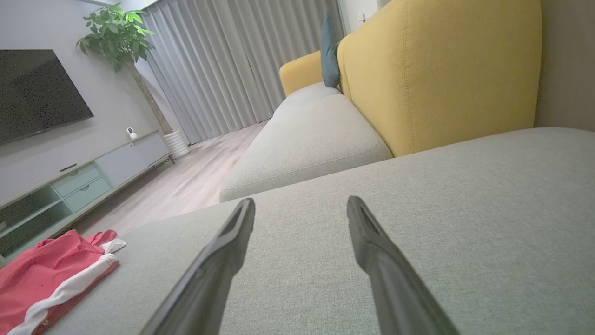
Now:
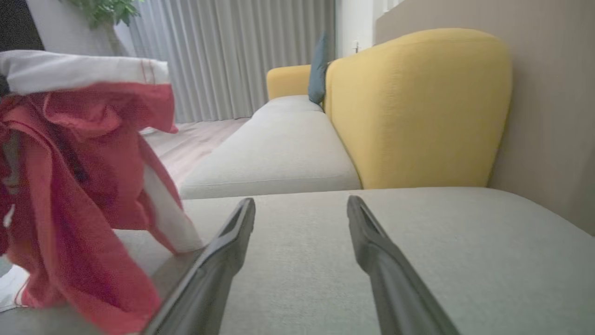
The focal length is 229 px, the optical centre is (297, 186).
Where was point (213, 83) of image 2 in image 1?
[231, 93]
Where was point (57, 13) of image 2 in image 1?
[85, 64]
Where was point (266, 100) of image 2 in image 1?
[283, 98]
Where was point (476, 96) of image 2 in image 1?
[500, 30]
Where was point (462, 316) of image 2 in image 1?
[519, 259]
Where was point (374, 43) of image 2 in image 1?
[380, 7]
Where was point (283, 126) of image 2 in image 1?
[303, 116]
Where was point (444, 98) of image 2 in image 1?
[464, 41]
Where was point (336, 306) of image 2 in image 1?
hidden
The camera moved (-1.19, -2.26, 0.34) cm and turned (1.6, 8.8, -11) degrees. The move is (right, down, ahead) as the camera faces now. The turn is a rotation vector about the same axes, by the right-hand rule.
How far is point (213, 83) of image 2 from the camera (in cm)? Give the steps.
Match in image 1: (231, 93)
Lens distortion: small
With the camera's turn undone = (231, 93) rotated by (-1.6, -8.8, 11) degrees = (212, 81)
Disparity in y = 81 - 83 = -2 px, too small to triangulate
Depth ≈ 353.4 cm
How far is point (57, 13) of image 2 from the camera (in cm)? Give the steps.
Match in image 1: (85, 64)
Lens distortion: too large to triangulate
Depth ≈ 218.0 cm
